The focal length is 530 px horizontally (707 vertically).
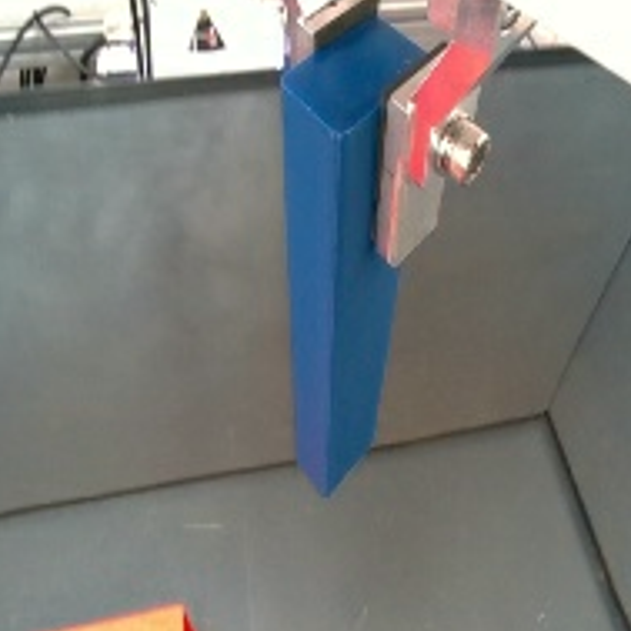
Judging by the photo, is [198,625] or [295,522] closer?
[198,625]

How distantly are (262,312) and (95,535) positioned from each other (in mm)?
170

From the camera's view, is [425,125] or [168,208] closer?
[425,125]

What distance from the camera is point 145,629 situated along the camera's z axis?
30.4 centimetres

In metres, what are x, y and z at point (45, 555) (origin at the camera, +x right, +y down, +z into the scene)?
(-0.190, 0.127, 0.375)

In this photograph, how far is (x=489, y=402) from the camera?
0.415 m

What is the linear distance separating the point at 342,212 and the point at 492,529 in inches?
12.38

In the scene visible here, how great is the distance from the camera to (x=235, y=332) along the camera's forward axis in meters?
0.385

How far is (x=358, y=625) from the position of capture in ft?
1.157

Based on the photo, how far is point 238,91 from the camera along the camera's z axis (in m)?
0.368

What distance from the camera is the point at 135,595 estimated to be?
36.2 cm

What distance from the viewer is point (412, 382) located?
405 millimetres

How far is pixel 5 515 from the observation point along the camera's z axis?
389mm

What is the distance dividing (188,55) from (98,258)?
212 mm

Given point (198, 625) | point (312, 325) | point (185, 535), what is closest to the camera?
point (312, 325)

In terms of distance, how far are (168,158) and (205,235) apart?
4.7 cm

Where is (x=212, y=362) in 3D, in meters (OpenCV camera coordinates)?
(-0.075, 0.025, 0.386)

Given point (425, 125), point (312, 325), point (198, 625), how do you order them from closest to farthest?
point (425, 125) < point (312, 325) < point (198, 625)

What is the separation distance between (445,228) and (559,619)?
220mm

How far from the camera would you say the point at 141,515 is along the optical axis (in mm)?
389

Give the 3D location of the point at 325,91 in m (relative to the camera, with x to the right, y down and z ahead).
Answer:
(0.002, -0.040, 0.123)

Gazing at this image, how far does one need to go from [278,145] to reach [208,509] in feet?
0.679

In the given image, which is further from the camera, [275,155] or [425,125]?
[275,155]
